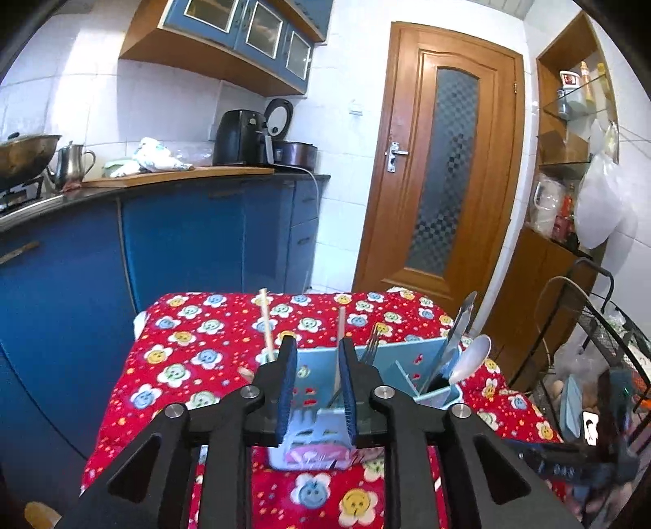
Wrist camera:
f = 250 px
How far off is point [472, 289] from whoever took this picture? [m] Tell me briefly.
Answer:
Roughly 1.364 metres.
Camera-to-point [414, 71] range? [m] Tell me briefly.
Answer:
Approximately 1.000 metres.
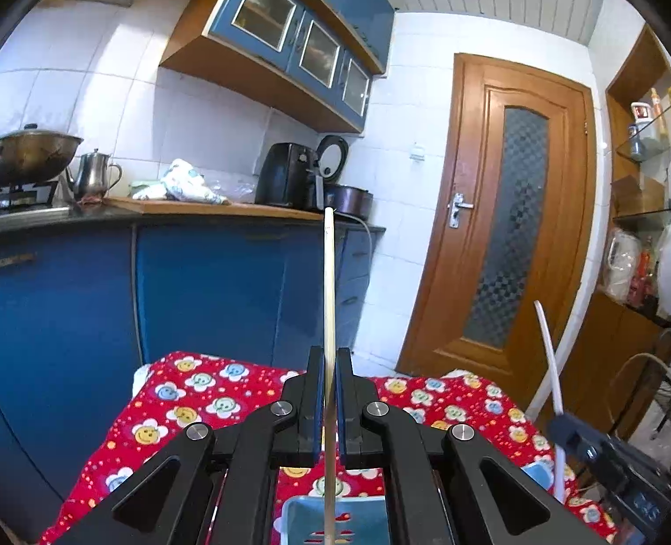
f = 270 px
How far off is point [500, 384] from whoever took this picture? [m] Tell me briefly.
Answer:
Roughly 1.212 metres.
Camera-to-point [316, 63] range? [m] Tell me briefly.
Answer:
Approximately 0.914 metres.
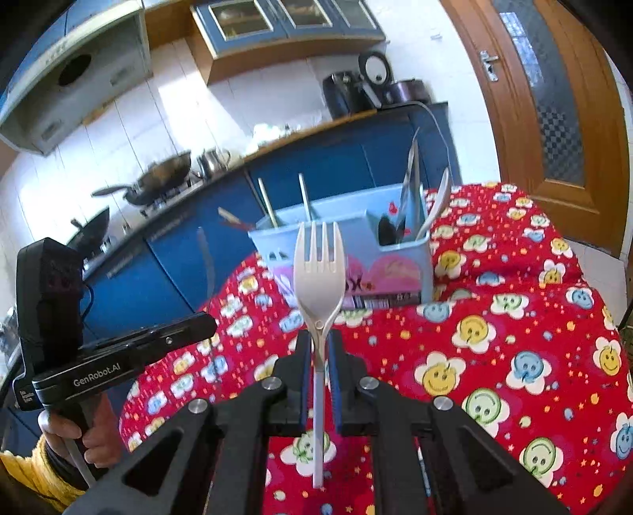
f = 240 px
How far off is point [489, 244] from whoever took this picture? [m] Tell me briefly.
Answer:
Roughly 0.243 metres.
Camera-to-point [360, 321] range? [m] Tell me briefly.
Answer:
Approximately 0.241 metres.
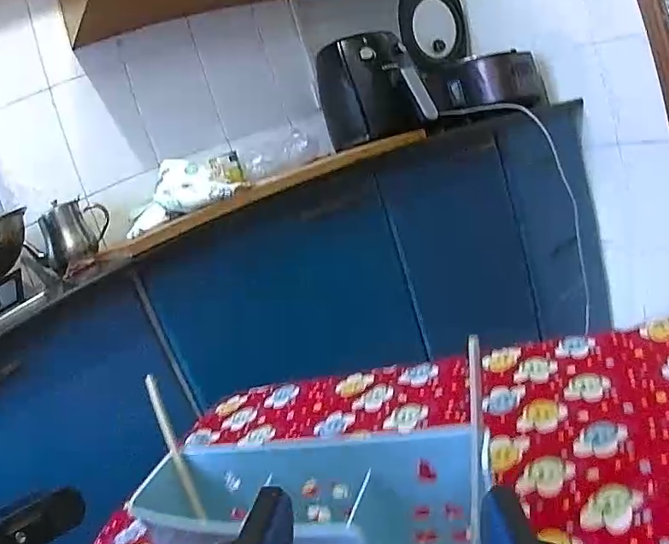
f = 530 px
How far off is point [554, 169] from whoever took this picture? [m] Tell me briefly.
Answer:
Roughly 1.289 metres.
Camera-to-point [185, 248] range? [m] Tell me briefly.
Answer:
Approximately 0.769 metres.
